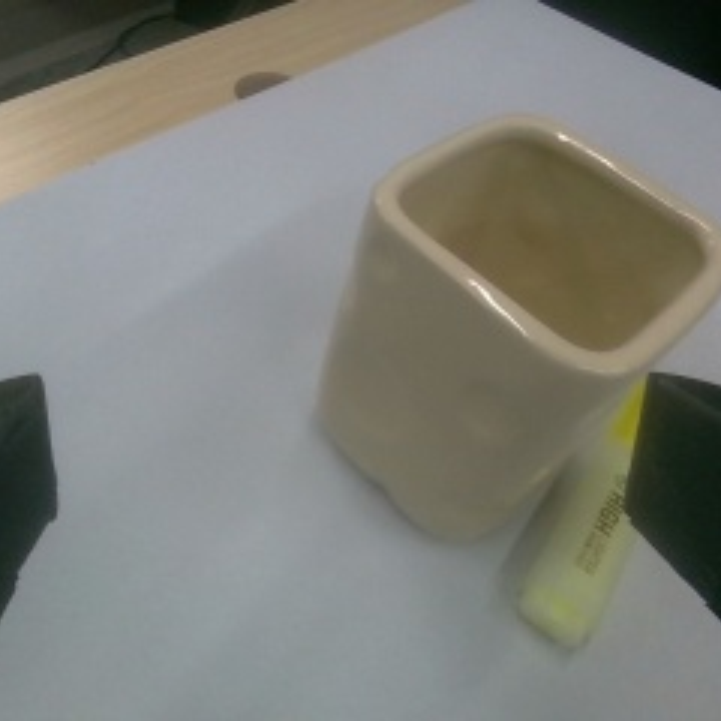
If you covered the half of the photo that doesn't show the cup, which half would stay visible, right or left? Right
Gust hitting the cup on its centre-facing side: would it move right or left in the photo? Right
